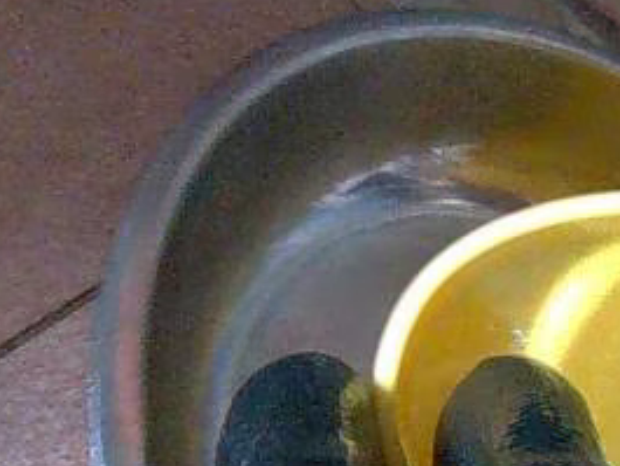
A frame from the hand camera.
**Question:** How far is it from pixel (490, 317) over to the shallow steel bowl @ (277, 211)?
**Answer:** Approx. 5.8 cm

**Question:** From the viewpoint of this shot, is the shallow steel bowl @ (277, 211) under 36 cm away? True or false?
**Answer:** True

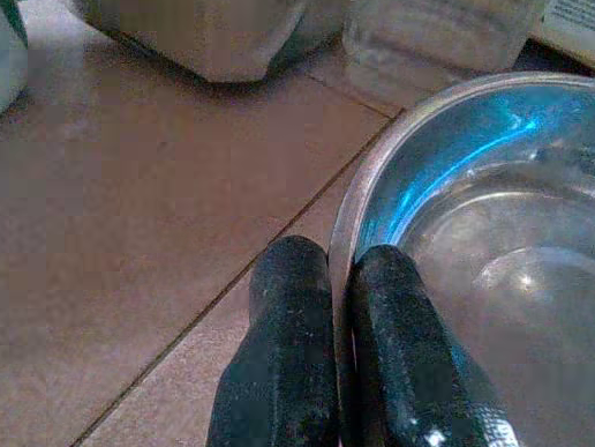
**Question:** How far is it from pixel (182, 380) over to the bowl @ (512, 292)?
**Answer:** Approx. 10.1 cm

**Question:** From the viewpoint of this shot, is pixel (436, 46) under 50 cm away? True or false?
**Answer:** True

